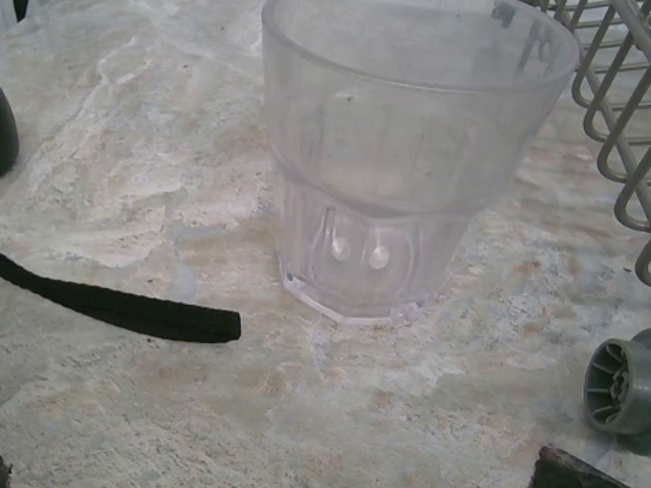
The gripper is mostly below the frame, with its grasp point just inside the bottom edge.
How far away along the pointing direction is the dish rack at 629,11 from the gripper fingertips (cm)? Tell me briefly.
The dish rack at 629,11: 13.7 cm.
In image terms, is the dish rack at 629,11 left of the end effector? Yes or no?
No.
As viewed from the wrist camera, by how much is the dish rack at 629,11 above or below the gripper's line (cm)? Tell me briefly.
Estimate: 7.5 cm up.
